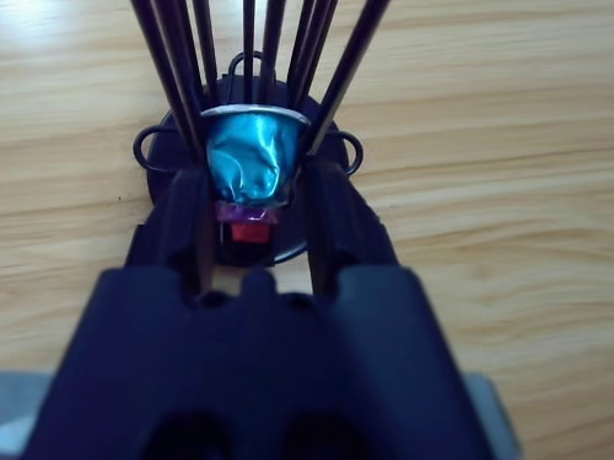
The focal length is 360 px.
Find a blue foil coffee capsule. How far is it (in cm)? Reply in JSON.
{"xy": [251, 138], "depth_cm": 10.0}
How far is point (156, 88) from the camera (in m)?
0.218
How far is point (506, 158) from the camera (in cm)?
21.4
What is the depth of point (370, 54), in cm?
23.0
